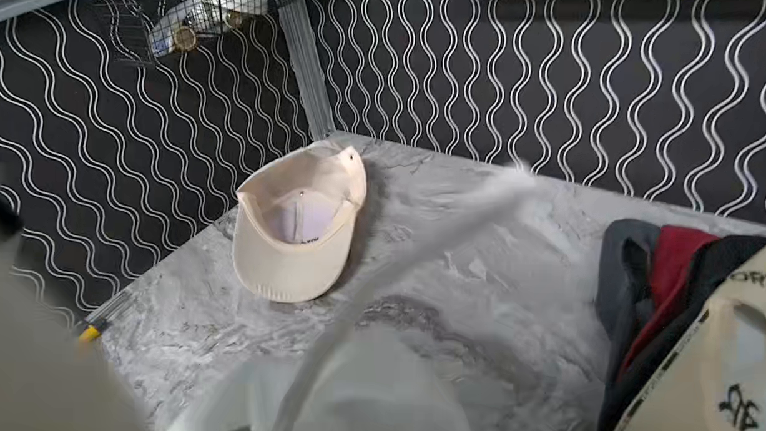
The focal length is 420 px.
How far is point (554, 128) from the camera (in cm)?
66.7
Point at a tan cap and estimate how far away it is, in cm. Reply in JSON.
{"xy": [301, 198], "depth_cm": 75.6}
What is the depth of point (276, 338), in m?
0.549
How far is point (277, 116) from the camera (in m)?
0.951
